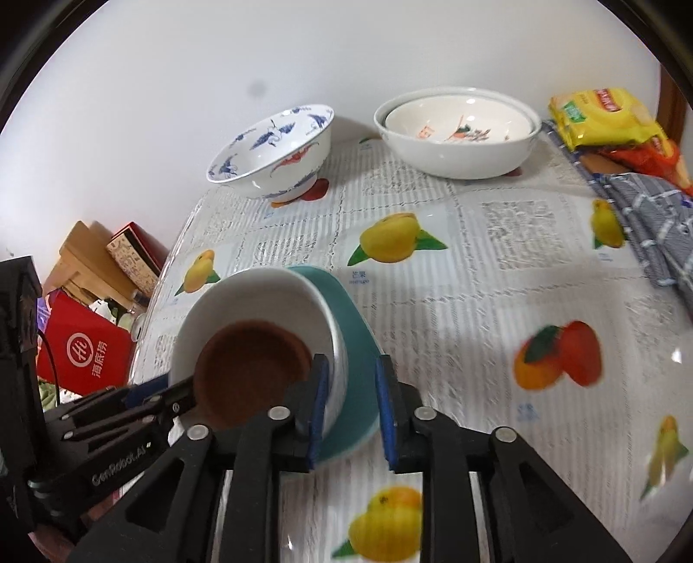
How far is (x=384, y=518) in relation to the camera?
0.129 m

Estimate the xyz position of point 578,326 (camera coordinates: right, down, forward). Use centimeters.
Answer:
(17.7, 2.5, 15.2)

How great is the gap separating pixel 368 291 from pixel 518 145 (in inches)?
7.83

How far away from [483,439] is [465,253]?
18.0 centimetres

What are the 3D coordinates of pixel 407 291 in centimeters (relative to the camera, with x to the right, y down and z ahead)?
(4.5, -0.3, 21.1)

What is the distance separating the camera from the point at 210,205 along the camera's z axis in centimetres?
39.3

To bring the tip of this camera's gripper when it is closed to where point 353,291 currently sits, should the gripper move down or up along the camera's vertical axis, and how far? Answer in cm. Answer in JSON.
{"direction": "up", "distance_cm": 3.9}

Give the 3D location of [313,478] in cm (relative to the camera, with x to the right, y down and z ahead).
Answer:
(-2.7, 13.1, 15.6)

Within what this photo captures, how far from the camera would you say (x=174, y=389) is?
4.64 inches

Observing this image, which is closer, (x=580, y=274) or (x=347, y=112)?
(x=580, y=274)

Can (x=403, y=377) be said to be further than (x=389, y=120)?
No

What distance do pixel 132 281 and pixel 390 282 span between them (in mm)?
823

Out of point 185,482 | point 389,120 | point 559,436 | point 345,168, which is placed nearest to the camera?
point 185,482

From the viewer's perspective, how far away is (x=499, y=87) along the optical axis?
265 millimetres

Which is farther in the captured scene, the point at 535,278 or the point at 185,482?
the point at 535,278

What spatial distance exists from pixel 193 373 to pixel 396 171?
29.8 centimetres

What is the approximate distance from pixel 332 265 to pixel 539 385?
7.82 inches

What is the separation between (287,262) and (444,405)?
0.198m

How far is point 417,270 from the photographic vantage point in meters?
0.218

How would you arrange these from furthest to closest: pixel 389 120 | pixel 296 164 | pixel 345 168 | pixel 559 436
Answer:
pixel 345 168
pixel 389 120
pixel 296 164
pixel 559 436

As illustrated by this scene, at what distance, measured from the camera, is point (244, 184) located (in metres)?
0.257

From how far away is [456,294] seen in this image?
0.649 ft

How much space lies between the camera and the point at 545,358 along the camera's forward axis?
151 mm

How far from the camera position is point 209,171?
11.24 inches

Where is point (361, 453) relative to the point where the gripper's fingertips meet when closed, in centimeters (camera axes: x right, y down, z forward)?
(0.6, 7.1, 2.9)

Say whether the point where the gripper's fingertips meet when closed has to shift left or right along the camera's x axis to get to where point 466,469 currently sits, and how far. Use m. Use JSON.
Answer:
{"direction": "right", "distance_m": 0.026}

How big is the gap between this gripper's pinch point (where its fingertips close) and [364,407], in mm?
31
